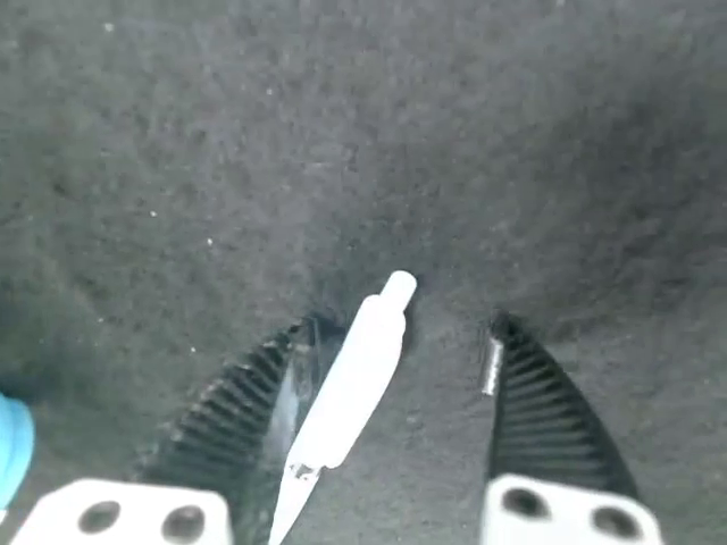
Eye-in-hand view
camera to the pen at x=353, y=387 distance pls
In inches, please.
The camera is 5.1 in from the pen at x=353, y=387.
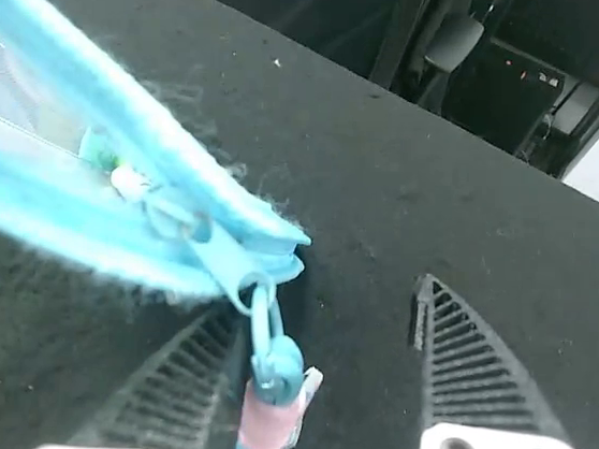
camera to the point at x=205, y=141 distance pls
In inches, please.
The camera is 12.7 in from the point at x=205, y=141.
